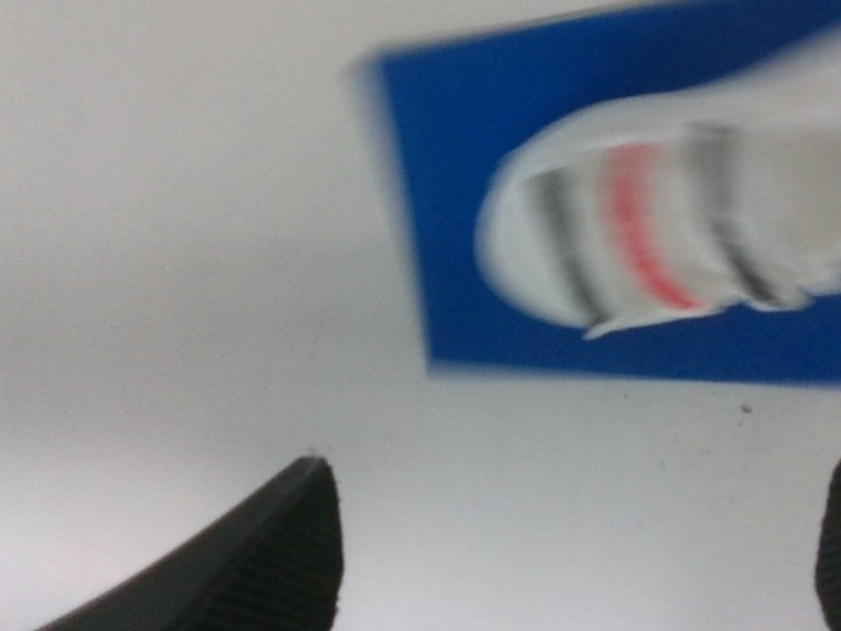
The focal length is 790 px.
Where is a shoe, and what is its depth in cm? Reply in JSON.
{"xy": [745, 176], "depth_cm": 18.6}
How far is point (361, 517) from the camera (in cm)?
27.1
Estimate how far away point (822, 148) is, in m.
0.183
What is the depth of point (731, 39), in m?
0.200
